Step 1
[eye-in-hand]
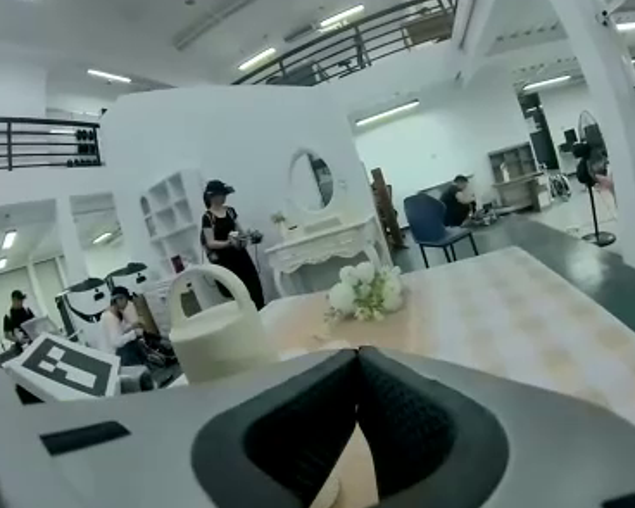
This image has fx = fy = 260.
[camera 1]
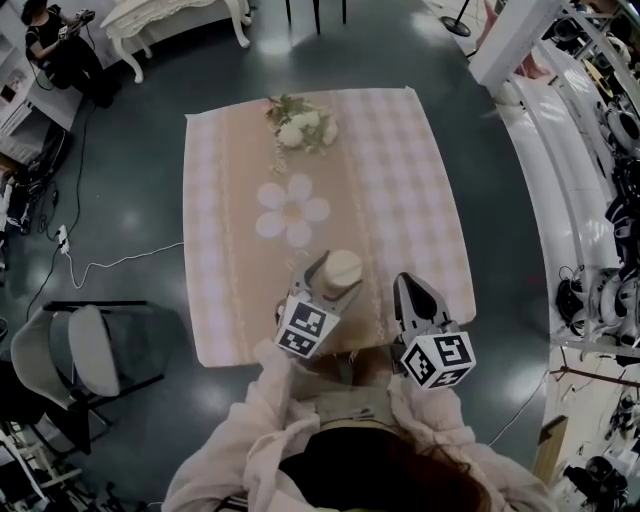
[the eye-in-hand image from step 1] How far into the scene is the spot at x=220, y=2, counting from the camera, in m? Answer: Close to 3.15 metres.
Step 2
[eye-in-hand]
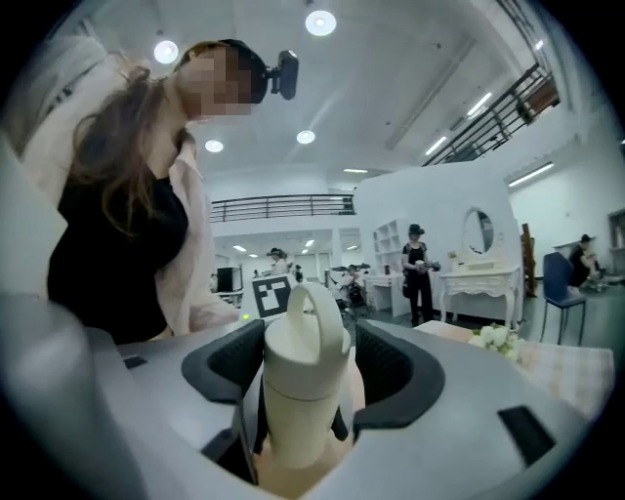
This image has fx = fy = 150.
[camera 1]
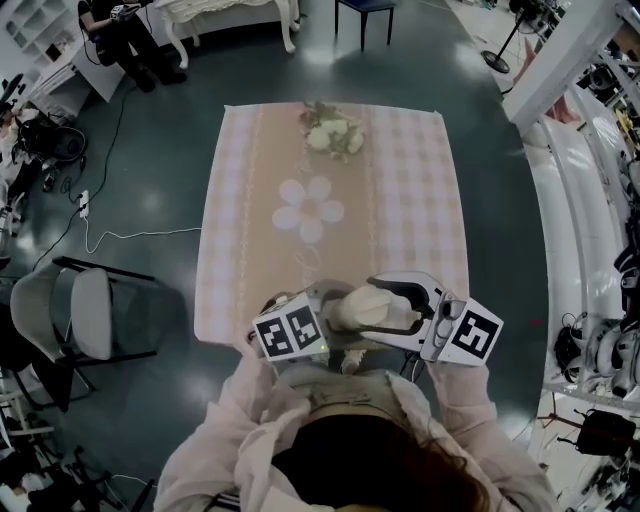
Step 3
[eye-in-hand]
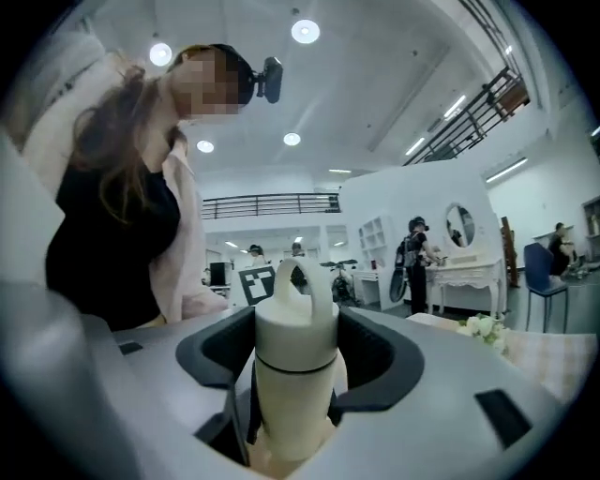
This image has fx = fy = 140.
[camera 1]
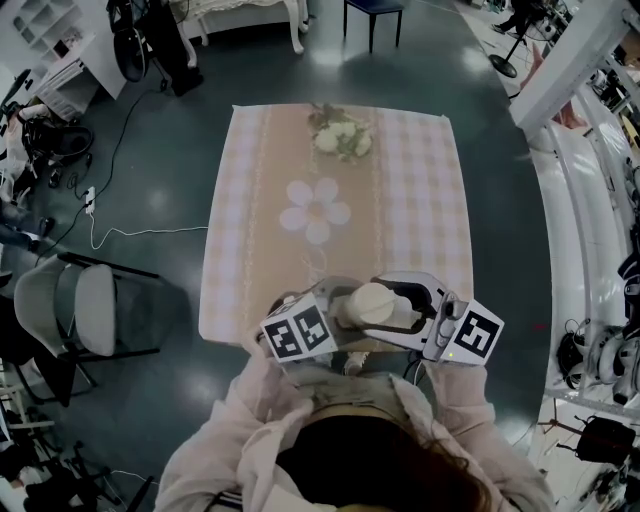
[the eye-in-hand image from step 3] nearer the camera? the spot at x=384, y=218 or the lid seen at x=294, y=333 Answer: It looks like the lid seen at x=294, y=333 is nearer.
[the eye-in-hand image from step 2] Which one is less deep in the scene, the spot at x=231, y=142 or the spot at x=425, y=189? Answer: The spot at x=425, y=189 is closest.
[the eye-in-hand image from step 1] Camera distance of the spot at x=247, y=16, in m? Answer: It's about 3.59 metres away.
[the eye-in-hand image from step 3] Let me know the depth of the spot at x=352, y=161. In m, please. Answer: It's 4.62 metres away.
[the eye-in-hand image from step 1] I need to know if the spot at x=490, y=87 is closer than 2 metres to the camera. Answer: No.
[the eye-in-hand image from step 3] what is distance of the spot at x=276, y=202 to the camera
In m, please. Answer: About 4.49 metres from the camera.
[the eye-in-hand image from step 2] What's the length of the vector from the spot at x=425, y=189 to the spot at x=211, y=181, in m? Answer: It's about 5.91 metres.
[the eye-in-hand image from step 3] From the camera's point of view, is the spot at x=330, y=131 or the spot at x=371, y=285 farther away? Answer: The spot at x=330, y=131, it's more distant.
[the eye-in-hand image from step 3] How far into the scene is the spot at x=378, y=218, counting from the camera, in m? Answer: About 2.70 metres.
